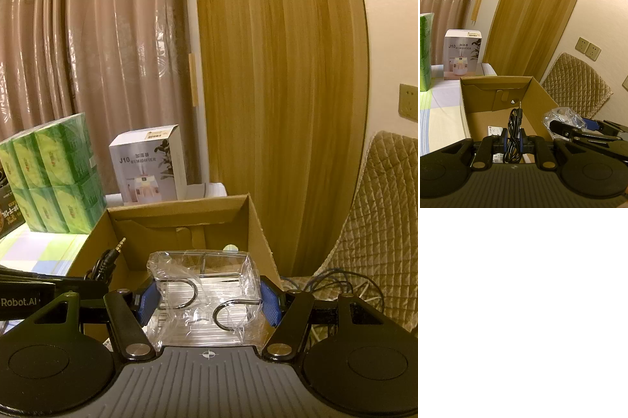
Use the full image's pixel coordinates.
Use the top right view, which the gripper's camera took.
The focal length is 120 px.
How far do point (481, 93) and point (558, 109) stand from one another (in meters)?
0.20

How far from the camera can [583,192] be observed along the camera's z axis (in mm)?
38

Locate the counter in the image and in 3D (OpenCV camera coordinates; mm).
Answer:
(428, 115), at (-274, 34, 264)

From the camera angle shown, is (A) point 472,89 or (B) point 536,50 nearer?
(A) point 472,89

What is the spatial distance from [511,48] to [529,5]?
0.26m

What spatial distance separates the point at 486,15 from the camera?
0.50 metres

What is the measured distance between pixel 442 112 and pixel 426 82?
0.437ft

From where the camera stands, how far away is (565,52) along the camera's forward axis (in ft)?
2.31

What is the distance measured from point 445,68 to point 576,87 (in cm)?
66.9

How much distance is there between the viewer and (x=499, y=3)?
0.38 m

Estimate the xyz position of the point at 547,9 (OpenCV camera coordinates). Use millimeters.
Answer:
(150, -536, 519)

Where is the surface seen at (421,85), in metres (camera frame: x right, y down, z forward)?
(-0.344, -0.061, 0.289)

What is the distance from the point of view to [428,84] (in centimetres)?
31.7

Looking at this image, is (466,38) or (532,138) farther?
(466,38)

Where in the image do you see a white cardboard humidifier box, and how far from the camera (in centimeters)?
[462,56], 35.7 centimeters

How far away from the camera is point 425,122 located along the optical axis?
24.7cm

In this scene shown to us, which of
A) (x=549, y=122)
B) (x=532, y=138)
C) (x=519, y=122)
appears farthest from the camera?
(x=549, y=122)

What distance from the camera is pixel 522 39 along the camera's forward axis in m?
0.60

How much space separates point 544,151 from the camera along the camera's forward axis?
0.251ft
